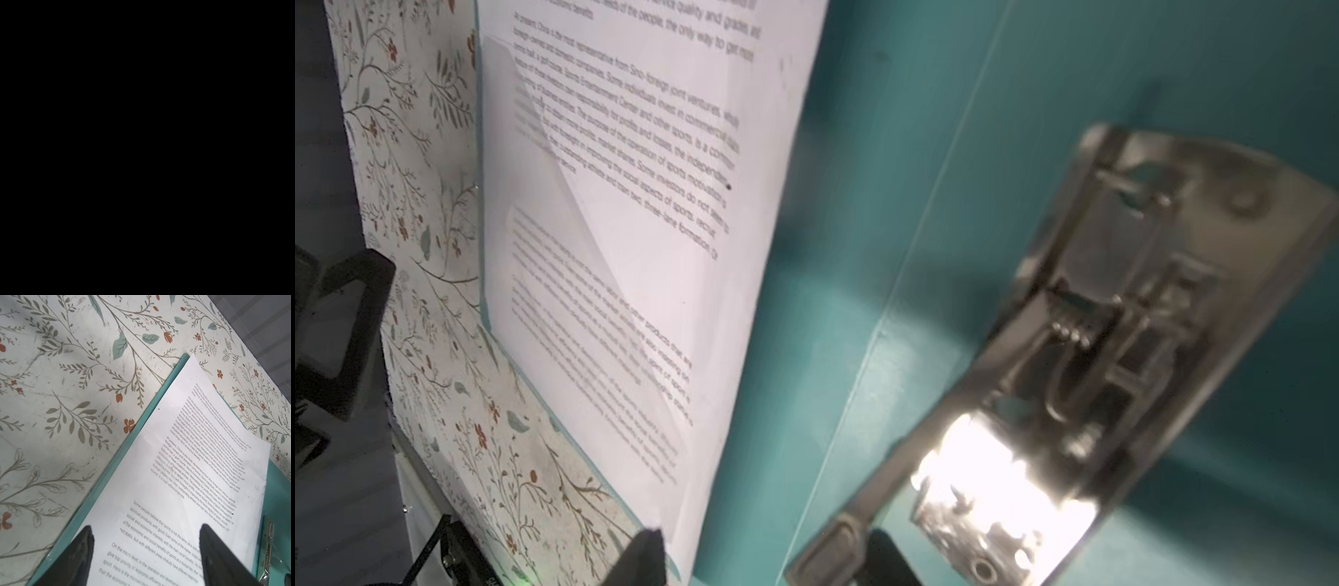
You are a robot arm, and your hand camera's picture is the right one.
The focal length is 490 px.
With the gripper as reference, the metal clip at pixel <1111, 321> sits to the right.
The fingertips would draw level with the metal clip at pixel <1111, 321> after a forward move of 14 mm.
